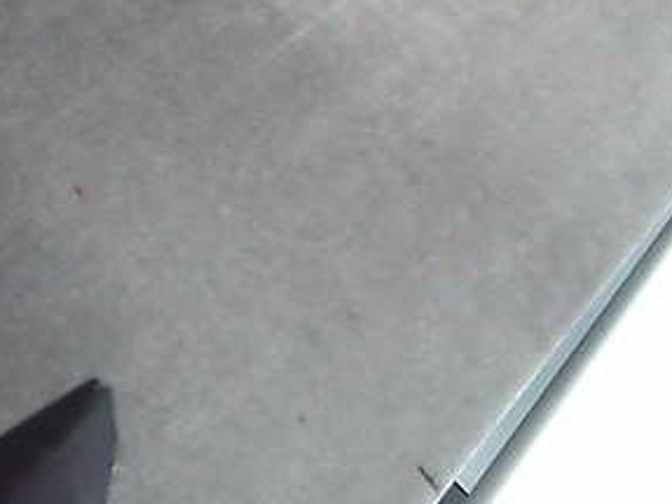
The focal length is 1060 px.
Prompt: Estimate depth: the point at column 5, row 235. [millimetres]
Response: 317 millimetres.

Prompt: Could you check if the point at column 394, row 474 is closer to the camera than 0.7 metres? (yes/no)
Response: Yes.

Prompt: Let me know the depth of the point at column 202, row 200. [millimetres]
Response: 344 millimetres.

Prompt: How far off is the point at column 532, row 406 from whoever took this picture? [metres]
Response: 0.376 metres.

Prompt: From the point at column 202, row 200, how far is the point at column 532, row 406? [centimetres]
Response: 13.6 centimetres.

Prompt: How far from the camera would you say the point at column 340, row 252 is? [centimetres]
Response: 35.8 centimetres.

